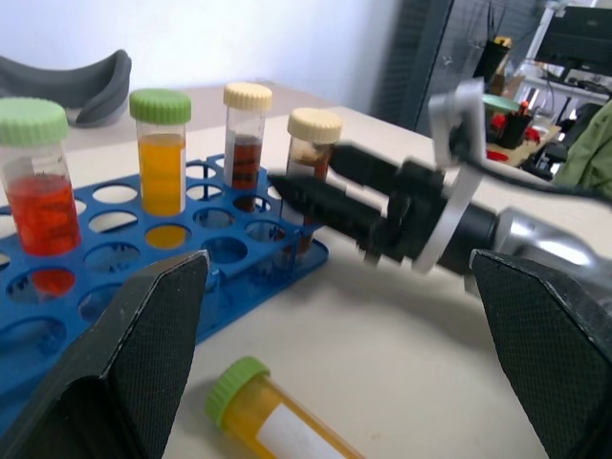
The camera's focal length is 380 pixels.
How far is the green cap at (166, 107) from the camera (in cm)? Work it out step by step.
Actual size ≈ 3.3 cm
Edges: (130, 107), (190, 107)
Size in the image = 190 - 130 = 60 px
Distance = focal length · actual size / size in the image = 380 · 3.3 / 60 = 20.9 cm
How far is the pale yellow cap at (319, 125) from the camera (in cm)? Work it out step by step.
Actual size ≈ 3.2 cm
Edges: (289, 120), (340, 130)
Size in the image = √((340 - 289)² + (130 - 120)²) = 52 px
Distance = focal length · actual size / size in the image = 380 · 3.2 / 52 = 23.4 cm
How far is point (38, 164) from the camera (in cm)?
17.7
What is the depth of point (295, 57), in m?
0.878
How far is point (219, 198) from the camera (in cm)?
29.4
